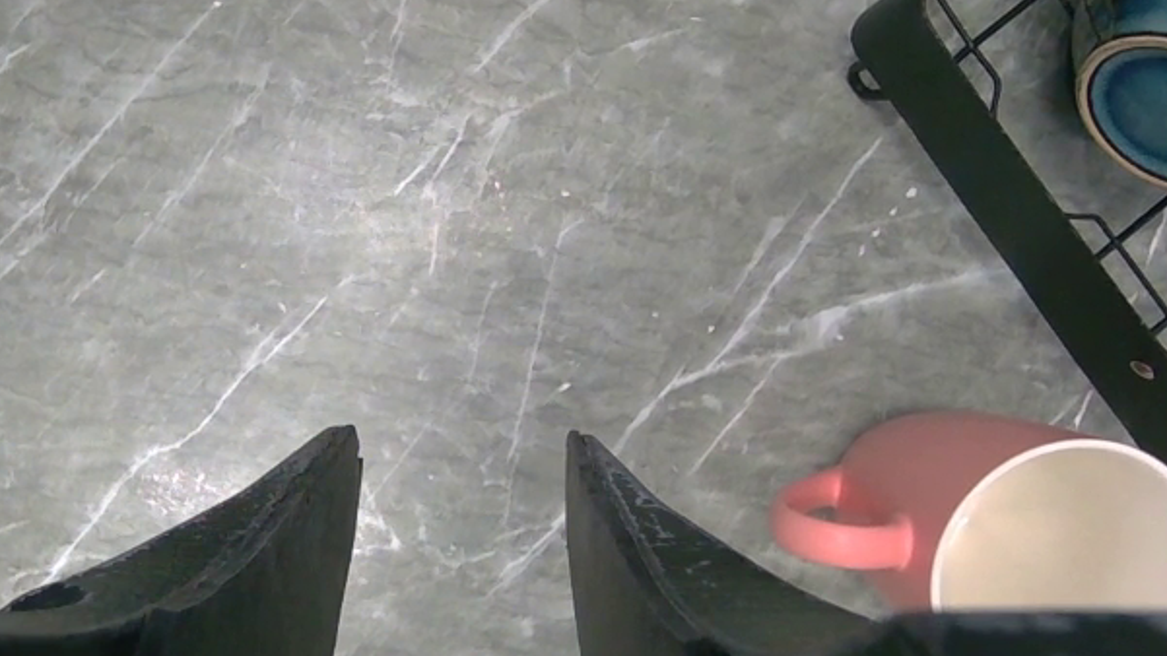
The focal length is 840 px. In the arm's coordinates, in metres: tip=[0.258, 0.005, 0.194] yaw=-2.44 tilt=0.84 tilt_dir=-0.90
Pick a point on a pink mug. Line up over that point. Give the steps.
Pink mug: at (1020, 554)
Going straight down, the gripper lands at: (461, 374)
Error right in the picture ≈ 0.209 m
Error up in the picture ≈ -0.063 m
Picture right, in the arm's axes = (cos(yaw), sin(yaw)) = (cos(-2.44), sin(-2.44)) = (-0.764, -0.645)
Picture up, in the arm's axes = (-sin(yaw), cos(yaw)) = (0.645, -0.764)
Move = error right × picture right + error up × picture up = 0.209 × (-0.764, -0.645) + (-0.063) × (0.645, -0.764) = (-0.200, -0.087) m
Goal = tip + move = (0.258, 0.005) + (-0.200, -0.087) = (0.058, -0.082) m
Length of the move = √((-0.200)² + (-0.087)²) = 0.218 m
Lined up before the move (within 0.02 m)? 0.218 ≥ 0.02, so no
